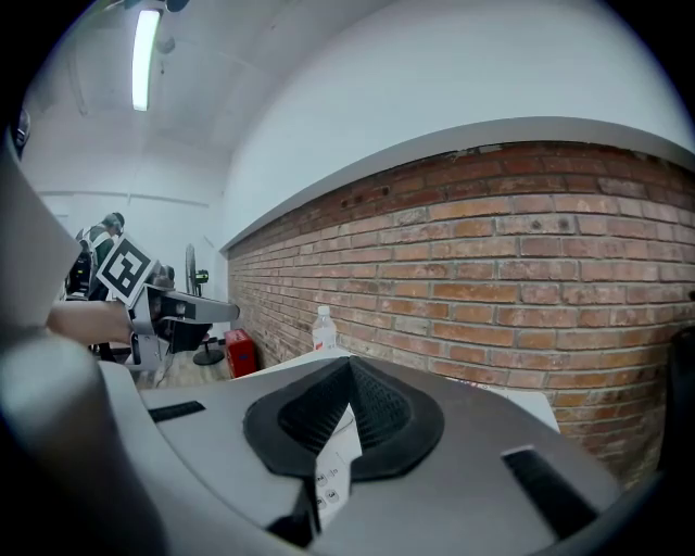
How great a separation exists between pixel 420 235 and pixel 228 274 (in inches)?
104.10

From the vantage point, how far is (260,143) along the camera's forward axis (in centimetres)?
111.5

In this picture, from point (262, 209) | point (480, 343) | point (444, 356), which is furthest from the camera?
point (262, 209)

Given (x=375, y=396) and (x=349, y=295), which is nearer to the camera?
(x=375, y=396)

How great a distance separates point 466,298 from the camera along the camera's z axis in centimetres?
40.0

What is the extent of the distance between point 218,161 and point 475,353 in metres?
3.766

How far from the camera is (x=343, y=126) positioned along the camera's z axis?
49.2 centimetres

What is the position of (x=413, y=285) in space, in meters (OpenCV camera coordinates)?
(0.204, 0.026, 0.500)

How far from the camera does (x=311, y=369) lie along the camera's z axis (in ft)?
0.295

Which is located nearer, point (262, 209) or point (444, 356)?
point (444, 356)

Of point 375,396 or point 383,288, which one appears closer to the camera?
point 375,396

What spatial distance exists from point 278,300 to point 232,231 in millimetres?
1027

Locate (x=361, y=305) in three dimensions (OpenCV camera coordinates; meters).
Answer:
(0.048, 0.111, 0.626)

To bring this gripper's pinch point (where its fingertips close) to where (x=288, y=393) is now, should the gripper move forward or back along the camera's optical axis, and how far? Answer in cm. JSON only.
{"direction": "back", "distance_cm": 4.3}

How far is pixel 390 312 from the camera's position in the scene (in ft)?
1.796

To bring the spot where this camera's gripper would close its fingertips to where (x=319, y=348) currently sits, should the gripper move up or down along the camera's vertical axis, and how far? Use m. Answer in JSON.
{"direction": "down", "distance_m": 0.147}

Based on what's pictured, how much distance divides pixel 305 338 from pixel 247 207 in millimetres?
1119

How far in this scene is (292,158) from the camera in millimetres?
710

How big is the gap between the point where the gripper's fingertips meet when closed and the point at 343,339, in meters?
0.614

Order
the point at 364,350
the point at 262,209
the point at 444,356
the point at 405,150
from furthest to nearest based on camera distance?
the point at 262,209 → the point at 364,350 → the point at 444,356 → the point at 405,150

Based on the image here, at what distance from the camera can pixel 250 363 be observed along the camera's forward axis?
3.919 feet

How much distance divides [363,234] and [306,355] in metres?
0.532

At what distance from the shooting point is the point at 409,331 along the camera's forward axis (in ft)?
1.645

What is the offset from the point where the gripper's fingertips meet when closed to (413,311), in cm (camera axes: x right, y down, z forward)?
(21.2, 5.6, 39.2)

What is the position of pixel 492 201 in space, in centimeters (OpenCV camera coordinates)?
(39.8, -21.0, 34.5)

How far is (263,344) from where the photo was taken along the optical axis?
127.7cm

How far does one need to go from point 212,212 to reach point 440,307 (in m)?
3.116
